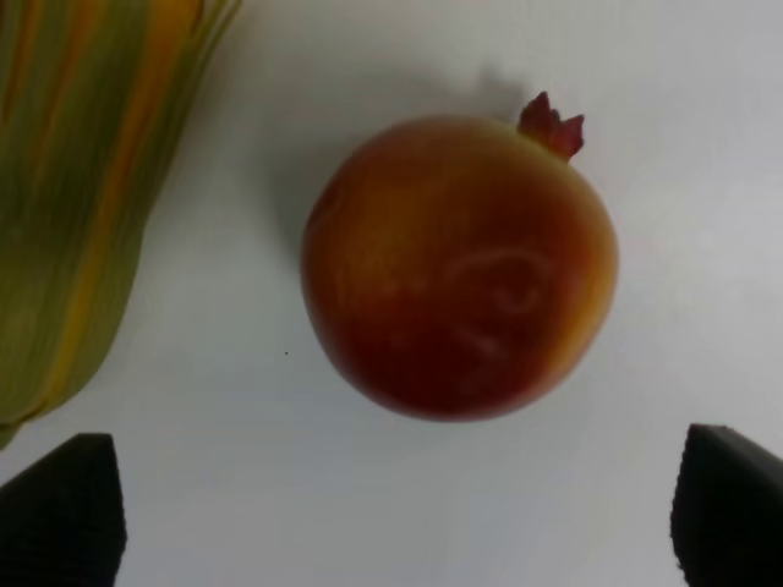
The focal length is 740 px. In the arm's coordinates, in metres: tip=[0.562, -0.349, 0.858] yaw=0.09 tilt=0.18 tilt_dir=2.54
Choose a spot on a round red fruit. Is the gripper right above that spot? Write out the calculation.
Round red fruit: pixel (459, 265)
Where the gripper would land: (427, 377)
Offset right in the picture ≈ 0.005 m
Offset up in the picture ≈ 0.025 m
Picture right, in the arm's axes = (cos(yaw), sin(yaw)) = (cos(0.09), sin(0.09)) = (0.996, 0.090)
Picture up, in the arm's axes = (-sin(yaw), cos(yaw)) = (-0.090, 0.996)
Move = offset right × picture right + offset up × picture up = 0.005 × (0.996, 0.090) + 0.025 × (-0.090, 0.996) = (0.003, 0.025) m
Target = tip + move = (0.562, -0.349) + (0.003, 0.025) = (0.565, -0.324) m
Length of the move = √(0.003² + 0.025²) = 0.025 m
Lined up (within 0.02 m)? 0.025 ≥ 0.02, so no
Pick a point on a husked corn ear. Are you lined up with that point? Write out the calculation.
Husked corn ear: pixel (85, 185)
Where the gripper would land: (427, 377)
Offset right in the picture ≈ -0.092 m
Offset up in the picture ≈ 0.034 m
Picture right, in the arm's axes = (cos(yaw), sin(yaw)) = (cos(0.09), sin(0.09)) = (0.996, 0.090)
Picture up, in the arm's axes = (-sin(yaw), cos(yaw)) = (-0.090, 0.996)
Move = offset right × picture right + offset up × picture up = -0.092 × (0.996, 0.090) + 0.034 × (-0.090, 0.996) = (-0.095, 0.026) m
Target = tip + move = (0.562, -0.349) + (-0.095, 0.026) = (0.467, -0.323) m
Length of the move = √((-0.095)² + 0.026²) = 0.098 m
Lined up (within 0.02 m)? 0.098 ≥ 0.02, so no
